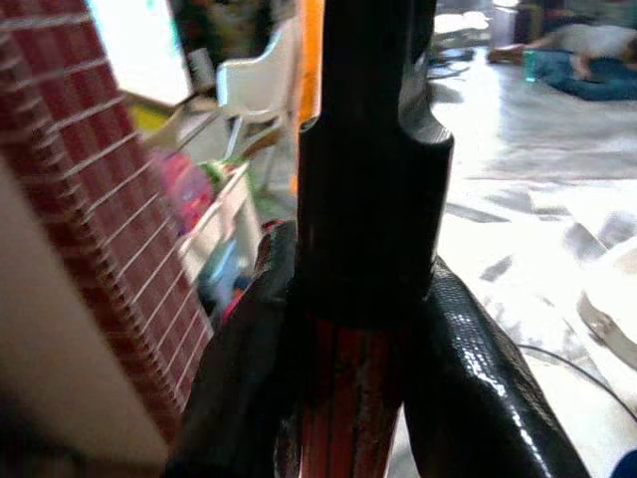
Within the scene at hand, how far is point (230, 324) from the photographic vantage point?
2.45 inches

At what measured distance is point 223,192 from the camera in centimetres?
99.8

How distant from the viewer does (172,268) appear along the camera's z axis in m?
0.687

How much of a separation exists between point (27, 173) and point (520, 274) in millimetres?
1213

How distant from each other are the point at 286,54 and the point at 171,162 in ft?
1.364

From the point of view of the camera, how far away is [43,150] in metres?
0.429

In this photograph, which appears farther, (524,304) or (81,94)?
(524,304)

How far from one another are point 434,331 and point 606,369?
1117 mm

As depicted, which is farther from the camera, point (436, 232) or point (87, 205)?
point (87, 205)

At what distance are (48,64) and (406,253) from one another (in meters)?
0.523

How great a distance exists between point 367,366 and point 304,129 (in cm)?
4.0

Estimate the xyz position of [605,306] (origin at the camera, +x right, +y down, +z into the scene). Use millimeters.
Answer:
(697, 168, 998)

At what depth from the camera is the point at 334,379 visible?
7.0 cm

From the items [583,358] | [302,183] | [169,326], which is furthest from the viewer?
[583,358]

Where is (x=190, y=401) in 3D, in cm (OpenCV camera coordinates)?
(-1.8, 2.3, 5.7)

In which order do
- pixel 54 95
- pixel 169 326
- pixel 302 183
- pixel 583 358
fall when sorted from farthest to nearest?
pixel 583 358 → pixel 169 326 → pixel 54 95 → pixel 302 183

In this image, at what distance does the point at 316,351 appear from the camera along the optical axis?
6.9cm

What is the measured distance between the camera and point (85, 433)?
82.2 centimetres

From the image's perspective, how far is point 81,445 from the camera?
851 millimetres

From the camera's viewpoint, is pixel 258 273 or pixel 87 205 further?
pixel 87 205

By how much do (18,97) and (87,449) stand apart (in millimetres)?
770

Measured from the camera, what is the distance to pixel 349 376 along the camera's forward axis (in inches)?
2.72

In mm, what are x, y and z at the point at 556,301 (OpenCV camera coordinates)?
(645, 174, 1115)
